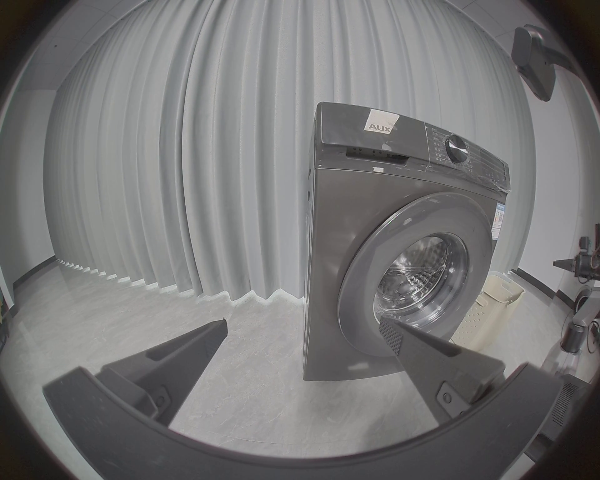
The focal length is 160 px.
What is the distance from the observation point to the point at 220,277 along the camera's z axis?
970 mm

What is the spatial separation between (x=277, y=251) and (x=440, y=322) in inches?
32.36

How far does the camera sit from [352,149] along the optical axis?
248 millimetres

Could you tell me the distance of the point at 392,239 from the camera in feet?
1.02

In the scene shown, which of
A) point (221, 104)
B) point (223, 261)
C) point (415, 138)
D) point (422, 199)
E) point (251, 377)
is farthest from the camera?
point (223, 261)

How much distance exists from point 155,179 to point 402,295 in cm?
134.0

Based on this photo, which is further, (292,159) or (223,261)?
(223,261)

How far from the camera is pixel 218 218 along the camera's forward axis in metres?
0.79

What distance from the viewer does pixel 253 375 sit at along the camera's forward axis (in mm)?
523

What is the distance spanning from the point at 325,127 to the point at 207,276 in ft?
3.29

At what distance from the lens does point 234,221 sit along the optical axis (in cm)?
83.7

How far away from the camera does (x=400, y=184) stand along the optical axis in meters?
0.27

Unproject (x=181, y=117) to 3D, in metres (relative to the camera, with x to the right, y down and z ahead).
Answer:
(-0.608, -0.633, 0.598)

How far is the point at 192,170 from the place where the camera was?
2.334ft

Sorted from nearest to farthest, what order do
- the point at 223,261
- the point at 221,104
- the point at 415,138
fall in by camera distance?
the point at 415,138 → the point at 221,104 → the point at 223,261

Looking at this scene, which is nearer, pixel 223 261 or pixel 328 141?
pixel 328 141

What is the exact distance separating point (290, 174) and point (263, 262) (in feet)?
1.60

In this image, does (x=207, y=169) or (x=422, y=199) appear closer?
(x=422, y=199)

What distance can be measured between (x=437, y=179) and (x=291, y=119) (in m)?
0.68

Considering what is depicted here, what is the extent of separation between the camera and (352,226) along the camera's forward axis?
0.982ft

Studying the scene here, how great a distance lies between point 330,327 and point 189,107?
112.8 cm

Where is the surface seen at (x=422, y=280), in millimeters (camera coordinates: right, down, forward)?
(443, 144, 486)

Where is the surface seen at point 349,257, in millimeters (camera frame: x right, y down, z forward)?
(102, 34, 321)
